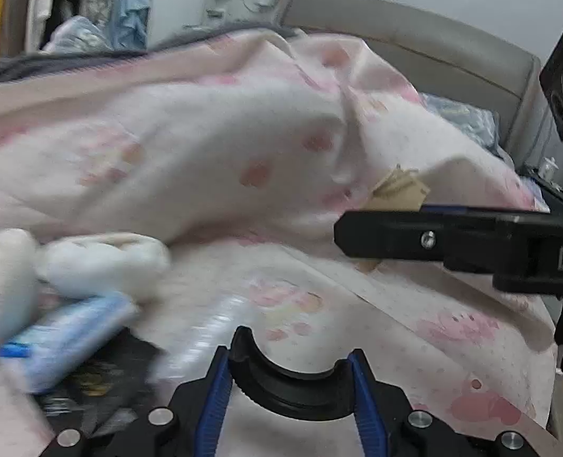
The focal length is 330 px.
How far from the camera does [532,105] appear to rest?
1178 millimetres

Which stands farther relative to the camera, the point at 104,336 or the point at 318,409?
the point at 104,336

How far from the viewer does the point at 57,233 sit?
17.8 cm

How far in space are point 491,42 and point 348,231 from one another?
186.5 centimetres

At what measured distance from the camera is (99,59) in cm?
27.6

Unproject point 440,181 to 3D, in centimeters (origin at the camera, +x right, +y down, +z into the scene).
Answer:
(12.3, -4.0, 23.1)

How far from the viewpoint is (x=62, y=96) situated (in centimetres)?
19.6

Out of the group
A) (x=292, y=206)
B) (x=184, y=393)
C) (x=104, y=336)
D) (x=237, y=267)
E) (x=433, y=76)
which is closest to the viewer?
(x=184, y=393)

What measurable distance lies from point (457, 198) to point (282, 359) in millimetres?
184

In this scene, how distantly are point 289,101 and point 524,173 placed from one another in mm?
1539

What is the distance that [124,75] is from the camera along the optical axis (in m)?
0.21

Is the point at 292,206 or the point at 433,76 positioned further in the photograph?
the point at 433,76

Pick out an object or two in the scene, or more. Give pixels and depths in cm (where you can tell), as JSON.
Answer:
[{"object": "black wrapper", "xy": [102, 386], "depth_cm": 11.3}, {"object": "clear bubble wrap roll", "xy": [207, 341]}, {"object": "blue tissue packet", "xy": [70, 333], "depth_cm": 11.8}, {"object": "grey headboard", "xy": [424, 38], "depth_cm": 140.0}]

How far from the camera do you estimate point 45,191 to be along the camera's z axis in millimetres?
171

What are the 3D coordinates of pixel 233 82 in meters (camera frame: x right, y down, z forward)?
(-0.038, -0.117, 0.238)

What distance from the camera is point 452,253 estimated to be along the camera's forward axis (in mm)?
91

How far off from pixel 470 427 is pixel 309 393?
11.3cm

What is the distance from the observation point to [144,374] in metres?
0.13
